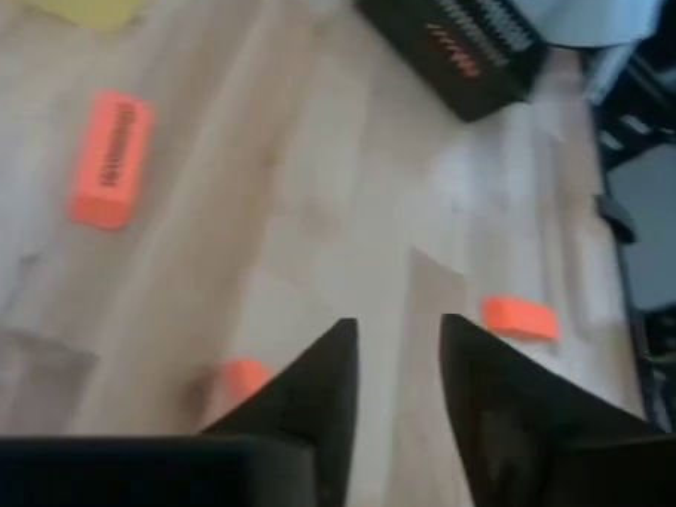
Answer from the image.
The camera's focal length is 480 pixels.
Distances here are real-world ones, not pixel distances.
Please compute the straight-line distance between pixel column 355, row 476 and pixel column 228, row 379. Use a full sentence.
From pixel column 355, row 476 to pixel column 228, row 379 it is 7.1 cm.
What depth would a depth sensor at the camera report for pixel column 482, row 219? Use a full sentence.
Pixel column 482, row 219 lies at roughly 33.4 cm from the camera.
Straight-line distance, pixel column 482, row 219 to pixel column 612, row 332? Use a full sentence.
Pixel column 482, row 219 and pixel column 612, row 332 are 15.3 cm apart.
